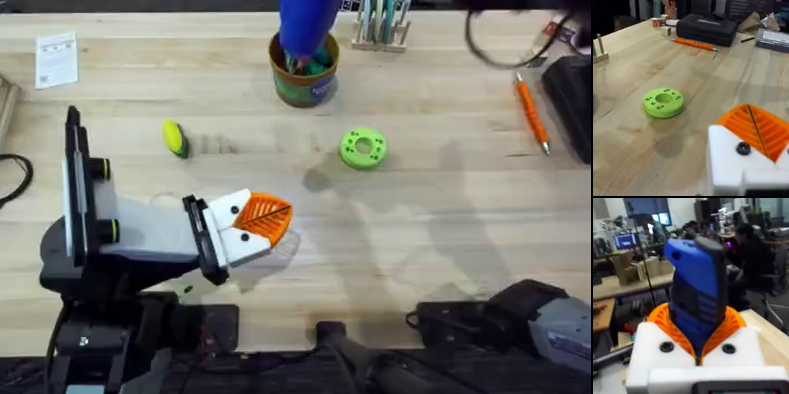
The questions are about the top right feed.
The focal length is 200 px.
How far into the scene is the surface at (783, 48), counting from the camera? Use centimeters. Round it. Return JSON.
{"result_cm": 77}
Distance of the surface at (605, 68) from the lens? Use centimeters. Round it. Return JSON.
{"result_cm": 56}
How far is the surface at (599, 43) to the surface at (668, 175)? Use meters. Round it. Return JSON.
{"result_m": 0.46}
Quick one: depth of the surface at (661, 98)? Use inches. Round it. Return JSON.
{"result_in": 18}
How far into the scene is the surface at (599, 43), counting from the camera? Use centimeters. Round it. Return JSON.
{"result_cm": 59}
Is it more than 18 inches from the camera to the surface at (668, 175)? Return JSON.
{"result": false}
